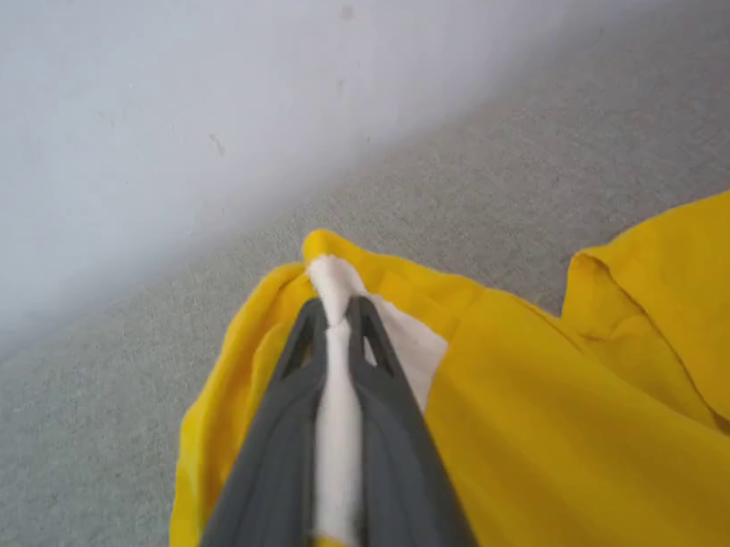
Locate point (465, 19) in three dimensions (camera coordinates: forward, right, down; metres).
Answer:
(0.314, 0.075, -0.190)

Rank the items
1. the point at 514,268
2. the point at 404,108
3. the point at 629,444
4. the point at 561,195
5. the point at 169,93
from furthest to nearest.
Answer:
the point at 404,108 → the point at 169,93 → the point at 561,195 → the point at 514,268 → the point at 629,444

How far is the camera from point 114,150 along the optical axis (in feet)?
0.917

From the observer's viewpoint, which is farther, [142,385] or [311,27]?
[311,27]

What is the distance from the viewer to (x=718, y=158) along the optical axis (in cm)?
22.5

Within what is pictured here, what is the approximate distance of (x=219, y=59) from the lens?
26.5cm

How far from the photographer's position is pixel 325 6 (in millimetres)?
266

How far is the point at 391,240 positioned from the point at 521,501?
131mm

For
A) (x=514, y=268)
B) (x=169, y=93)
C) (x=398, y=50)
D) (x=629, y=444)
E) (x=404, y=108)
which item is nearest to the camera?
(x=629, y=444)

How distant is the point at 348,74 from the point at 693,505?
0.980 feet

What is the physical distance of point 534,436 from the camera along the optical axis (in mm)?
153

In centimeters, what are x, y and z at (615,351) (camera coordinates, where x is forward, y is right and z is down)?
(17.6, 9.9, 3.1)

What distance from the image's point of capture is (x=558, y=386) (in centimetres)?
15.8

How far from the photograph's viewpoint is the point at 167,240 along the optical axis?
13.92 inches

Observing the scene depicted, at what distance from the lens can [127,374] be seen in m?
0.212

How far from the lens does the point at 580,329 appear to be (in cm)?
18.5

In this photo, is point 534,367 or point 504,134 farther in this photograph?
point 504,134

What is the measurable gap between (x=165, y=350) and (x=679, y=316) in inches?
8.97

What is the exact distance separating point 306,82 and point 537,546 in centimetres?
28.9

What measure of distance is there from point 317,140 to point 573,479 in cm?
28.2

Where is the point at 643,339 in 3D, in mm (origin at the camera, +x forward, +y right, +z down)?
(175, 110, 26)

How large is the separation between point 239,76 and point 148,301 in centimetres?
15.5
